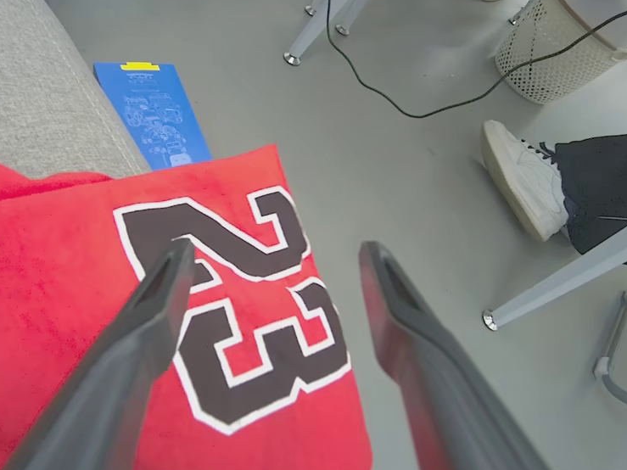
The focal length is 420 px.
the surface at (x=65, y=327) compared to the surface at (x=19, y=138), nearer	surface at (x=65, y=327)
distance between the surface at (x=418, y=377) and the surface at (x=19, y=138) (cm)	20.9
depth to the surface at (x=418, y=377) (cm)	7.7
